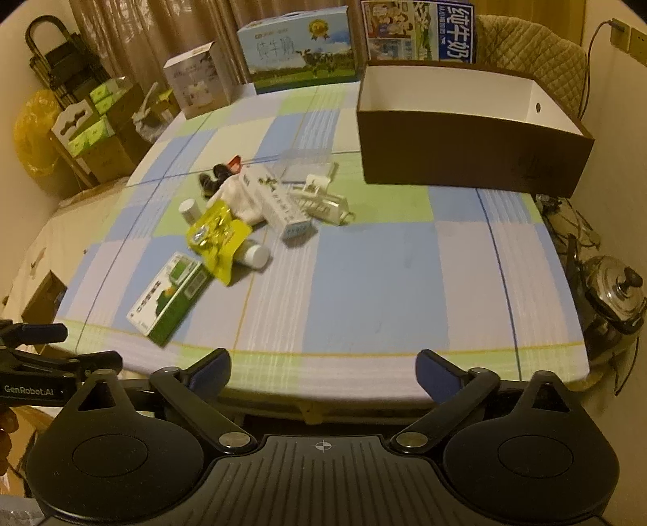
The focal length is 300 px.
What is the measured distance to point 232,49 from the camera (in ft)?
4.00

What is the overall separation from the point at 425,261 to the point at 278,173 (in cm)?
28.4

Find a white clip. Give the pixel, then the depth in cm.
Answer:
(319, 198), 37.0 cm

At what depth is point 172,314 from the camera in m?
0.33

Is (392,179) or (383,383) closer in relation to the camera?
(383,383)

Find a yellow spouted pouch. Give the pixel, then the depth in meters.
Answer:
[218, 239], 0.360 meters

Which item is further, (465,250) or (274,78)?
(274,78)

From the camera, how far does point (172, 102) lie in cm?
103.9

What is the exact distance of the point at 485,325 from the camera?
276mm

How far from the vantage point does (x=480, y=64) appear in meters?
0.57

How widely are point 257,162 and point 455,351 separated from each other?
44.3 cm

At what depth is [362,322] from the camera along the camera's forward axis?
0.31 meters

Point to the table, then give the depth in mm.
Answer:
(384, 283), 326 mm

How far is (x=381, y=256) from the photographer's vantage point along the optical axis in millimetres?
348

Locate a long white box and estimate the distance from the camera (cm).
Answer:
[279,206], 36.4 cm

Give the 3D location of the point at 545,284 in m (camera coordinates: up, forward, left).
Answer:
(-0.004, 0.284, -0.259)

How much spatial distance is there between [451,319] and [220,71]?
0.78m

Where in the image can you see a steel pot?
[614, 299]

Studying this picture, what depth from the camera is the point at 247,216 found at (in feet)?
1.30

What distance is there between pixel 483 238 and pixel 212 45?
772mm

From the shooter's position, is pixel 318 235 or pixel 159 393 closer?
pixel 159 393

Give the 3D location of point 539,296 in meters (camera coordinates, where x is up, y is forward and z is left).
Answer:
(-0.018, 0.278, -0.244)

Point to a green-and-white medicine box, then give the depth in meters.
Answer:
[170, 299], 0.327 meters
